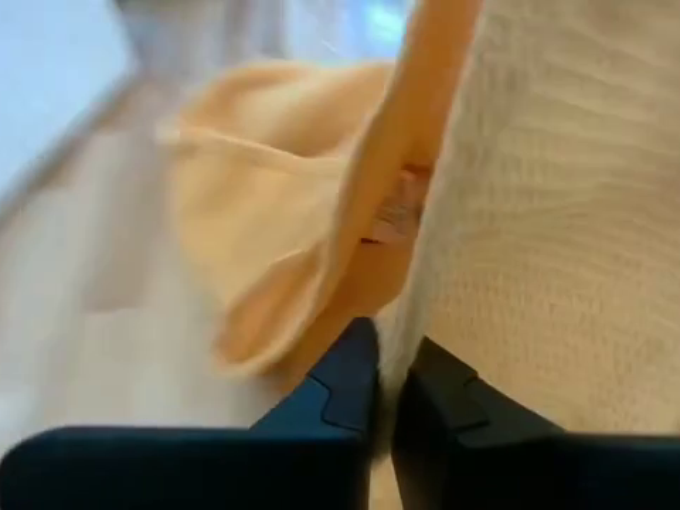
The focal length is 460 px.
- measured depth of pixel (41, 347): 255mm
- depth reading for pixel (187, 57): 398mm
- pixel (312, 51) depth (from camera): 370mm
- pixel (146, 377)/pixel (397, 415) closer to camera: pixel (397, 415)
